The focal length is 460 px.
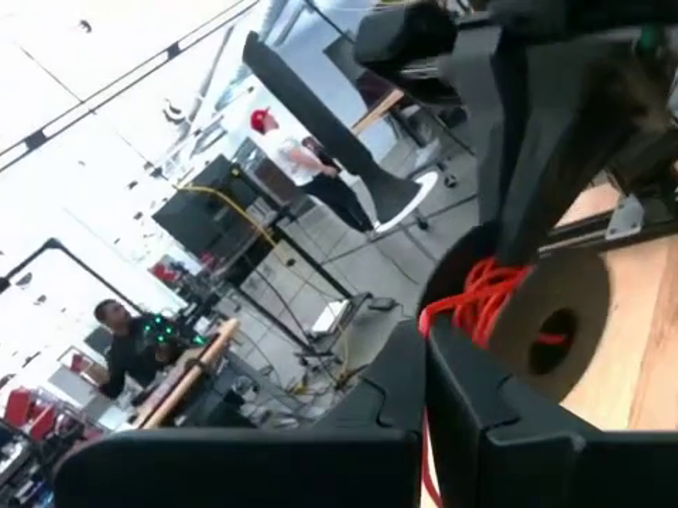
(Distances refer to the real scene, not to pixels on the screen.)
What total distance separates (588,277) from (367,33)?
0.464 ft

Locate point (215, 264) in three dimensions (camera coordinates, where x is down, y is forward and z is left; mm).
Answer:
(67, 2975, 769)

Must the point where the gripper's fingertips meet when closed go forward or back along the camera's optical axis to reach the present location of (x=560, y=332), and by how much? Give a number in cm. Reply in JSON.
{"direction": "forward", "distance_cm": 4.1}

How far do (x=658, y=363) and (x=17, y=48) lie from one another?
4256 millimetres

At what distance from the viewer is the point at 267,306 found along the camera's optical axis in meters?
3.415

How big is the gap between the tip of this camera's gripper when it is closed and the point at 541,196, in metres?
0.073

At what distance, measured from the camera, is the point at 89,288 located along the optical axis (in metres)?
3.454

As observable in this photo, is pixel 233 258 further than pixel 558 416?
Yes

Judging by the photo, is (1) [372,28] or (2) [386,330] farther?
(2) [386,330]

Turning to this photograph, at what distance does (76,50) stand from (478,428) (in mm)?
4303

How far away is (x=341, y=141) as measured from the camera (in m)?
2.123

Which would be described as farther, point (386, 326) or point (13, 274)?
point (13, 274)

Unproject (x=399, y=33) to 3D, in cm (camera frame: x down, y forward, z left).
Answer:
(-9.2, 18.8, -2.5)

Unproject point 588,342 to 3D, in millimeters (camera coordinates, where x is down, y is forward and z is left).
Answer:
(31, 151, -87)

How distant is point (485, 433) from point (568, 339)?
4.28 inches

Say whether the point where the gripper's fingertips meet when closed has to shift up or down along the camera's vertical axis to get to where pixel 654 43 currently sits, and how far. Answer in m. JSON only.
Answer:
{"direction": "up", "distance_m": 0.082}

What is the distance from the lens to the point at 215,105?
3.940 m

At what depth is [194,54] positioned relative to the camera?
12.793ft

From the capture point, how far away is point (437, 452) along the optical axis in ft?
0.280

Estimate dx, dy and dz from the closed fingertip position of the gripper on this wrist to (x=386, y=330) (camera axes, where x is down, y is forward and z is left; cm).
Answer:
(47.8, 283.5, -29.0)

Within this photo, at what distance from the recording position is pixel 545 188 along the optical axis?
0.147m

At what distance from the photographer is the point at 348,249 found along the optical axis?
15.929ft

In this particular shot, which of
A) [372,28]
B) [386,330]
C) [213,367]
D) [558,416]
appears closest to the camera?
[558,416]

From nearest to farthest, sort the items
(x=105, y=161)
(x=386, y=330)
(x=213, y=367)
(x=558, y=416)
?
(x=558, y=416) → (x=213, y=367) → (x=386, y=330) → (x=105, y=161)

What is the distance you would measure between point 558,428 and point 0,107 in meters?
4.229

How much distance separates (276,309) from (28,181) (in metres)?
1.943

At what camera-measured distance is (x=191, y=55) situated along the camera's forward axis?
12.778 feet
